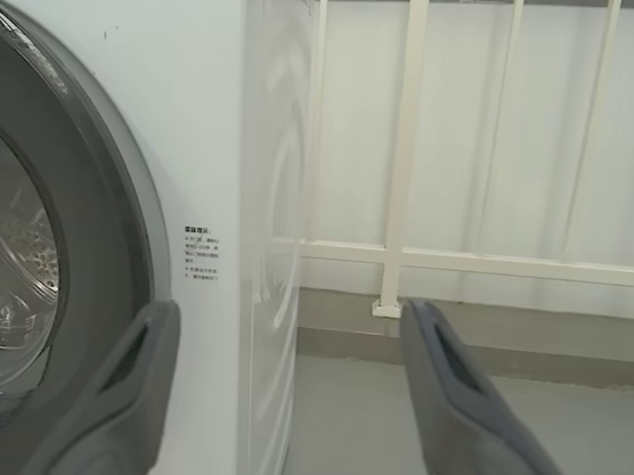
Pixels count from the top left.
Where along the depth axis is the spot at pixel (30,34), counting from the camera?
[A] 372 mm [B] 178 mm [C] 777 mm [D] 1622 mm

A

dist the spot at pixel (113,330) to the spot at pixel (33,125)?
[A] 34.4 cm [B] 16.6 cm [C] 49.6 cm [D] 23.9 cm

B

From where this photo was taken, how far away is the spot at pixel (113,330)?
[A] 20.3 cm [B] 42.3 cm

B

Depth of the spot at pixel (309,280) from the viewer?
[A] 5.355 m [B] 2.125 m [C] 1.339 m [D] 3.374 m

C

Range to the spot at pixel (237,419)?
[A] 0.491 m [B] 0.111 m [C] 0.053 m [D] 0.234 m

A

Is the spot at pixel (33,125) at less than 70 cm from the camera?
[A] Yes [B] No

A

